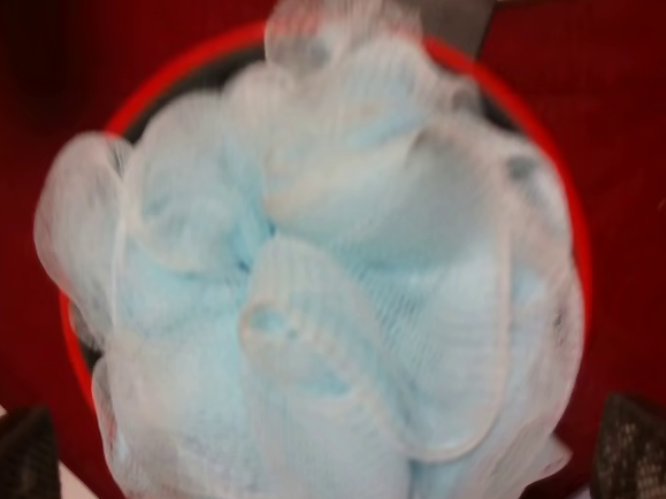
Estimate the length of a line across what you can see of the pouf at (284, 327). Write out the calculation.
Physical size: about 13.3 cm
Edges: (103, 448), (545, 155)
Size in the image = sqrt((545 - 103)^2 + (448 - 155)^2) = 530 px
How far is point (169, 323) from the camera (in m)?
0.160
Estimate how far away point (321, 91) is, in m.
0.152
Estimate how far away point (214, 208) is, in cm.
15.8
